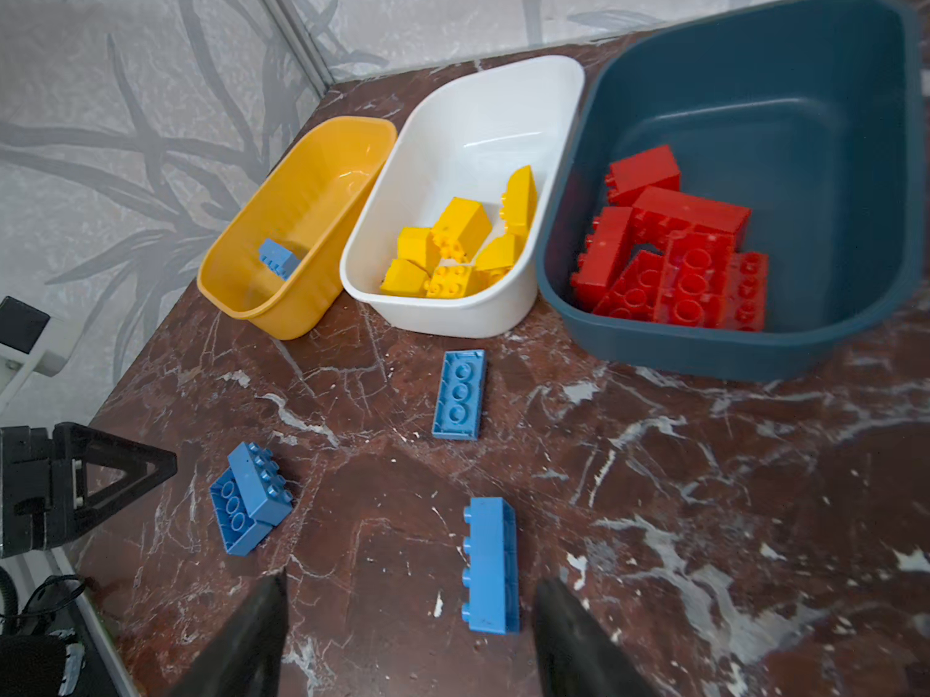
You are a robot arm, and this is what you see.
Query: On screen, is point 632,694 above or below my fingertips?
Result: below
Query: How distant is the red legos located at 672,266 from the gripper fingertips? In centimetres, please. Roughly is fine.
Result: 24 cm
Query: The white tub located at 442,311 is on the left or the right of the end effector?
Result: right
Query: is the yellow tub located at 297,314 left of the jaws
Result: yes
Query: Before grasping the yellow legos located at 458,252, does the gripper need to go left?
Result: no
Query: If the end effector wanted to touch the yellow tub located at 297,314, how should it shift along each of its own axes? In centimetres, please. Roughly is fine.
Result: left 10 cm / down 6 cm / forward 31 cm
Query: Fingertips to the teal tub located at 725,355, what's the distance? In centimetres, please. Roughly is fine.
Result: 21 cm
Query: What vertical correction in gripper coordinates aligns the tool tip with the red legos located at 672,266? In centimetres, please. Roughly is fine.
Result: up 2 cm
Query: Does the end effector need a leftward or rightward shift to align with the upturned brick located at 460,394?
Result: right
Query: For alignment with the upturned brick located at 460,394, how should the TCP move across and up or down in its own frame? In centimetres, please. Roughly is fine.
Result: right 5 cm / down 8 cm
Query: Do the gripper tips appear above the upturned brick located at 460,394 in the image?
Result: no
